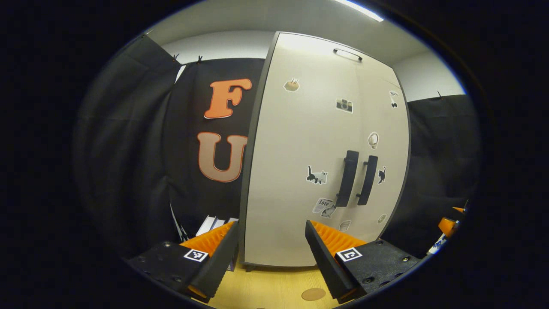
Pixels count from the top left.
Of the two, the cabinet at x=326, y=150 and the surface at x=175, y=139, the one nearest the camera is the cabinet at x=326, y=150.
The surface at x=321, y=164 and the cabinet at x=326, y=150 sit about 3.9 cm from each other.
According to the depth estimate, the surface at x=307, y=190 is 31.0 cm from the camera.
